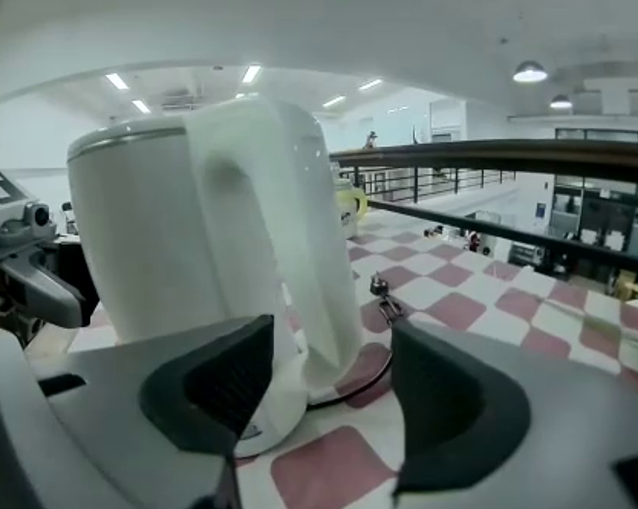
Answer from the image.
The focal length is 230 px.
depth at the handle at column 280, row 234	0.1 m
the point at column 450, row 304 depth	0.3 m
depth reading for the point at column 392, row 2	1.8 m
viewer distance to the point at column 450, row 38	2.4 m
